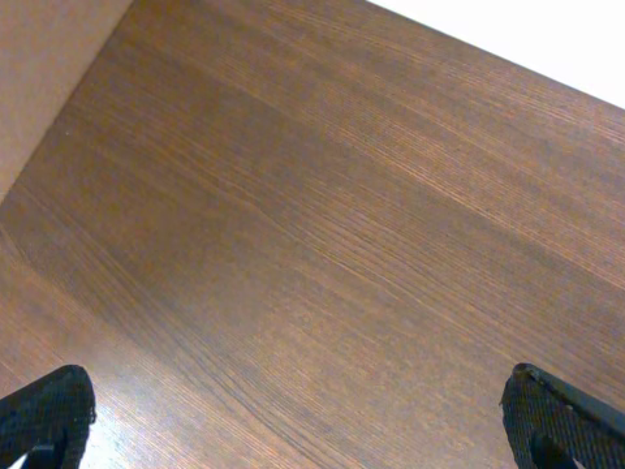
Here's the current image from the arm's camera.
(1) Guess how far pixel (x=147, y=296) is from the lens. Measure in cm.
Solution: 42.6
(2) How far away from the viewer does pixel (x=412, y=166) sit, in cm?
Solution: 41.0
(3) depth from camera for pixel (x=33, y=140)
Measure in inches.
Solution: 18.5
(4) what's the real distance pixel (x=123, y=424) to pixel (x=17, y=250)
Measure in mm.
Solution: 225
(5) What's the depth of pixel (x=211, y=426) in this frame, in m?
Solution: 0.393
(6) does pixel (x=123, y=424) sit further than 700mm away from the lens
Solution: no
